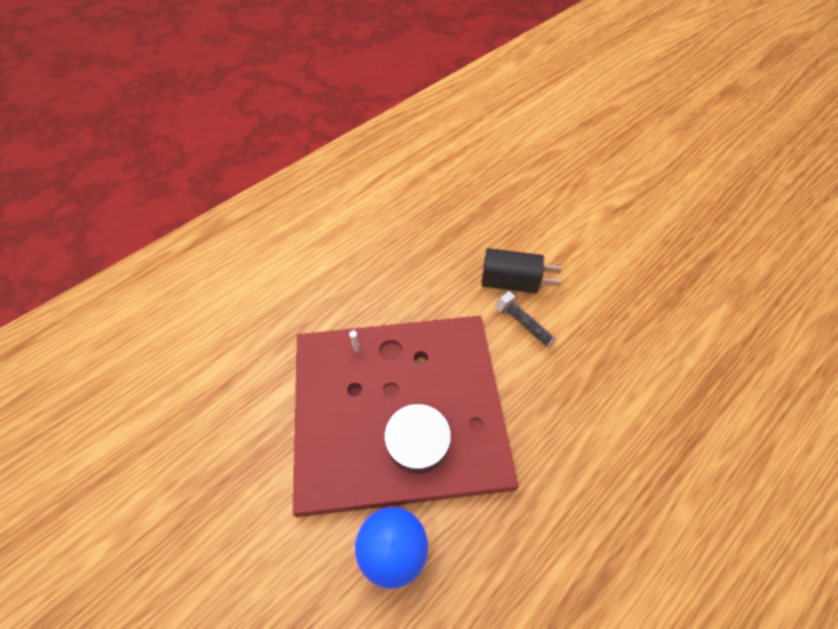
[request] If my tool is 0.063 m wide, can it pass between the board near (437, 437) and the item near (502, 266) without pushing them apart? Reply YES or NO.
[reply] NO.
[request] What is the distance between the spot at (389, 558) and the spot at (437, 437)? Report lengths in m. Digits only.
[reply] 0.073
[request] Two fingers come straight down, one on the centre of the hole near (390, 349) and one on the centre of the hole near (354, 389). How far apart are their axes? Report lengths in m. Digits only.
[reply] 0.038
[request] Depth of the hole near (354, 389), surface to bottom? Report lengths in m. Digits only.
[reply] 0.008
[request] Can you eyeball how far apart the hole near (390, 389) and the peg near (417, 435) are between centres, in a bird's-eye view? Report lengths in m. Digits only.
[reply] 0.040
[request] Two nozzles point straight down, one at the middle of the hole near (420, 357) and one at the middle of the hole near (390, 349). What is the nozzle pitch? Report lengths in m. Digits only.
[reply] 0.022
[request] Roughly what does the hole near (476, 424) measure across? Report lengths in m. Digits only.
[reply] 0.010
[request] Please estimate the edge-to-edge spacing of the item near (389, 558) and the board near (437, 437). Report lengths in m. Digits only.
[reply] 0.007
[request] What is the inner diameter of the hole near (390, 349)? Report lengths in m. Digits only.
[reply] 0.016
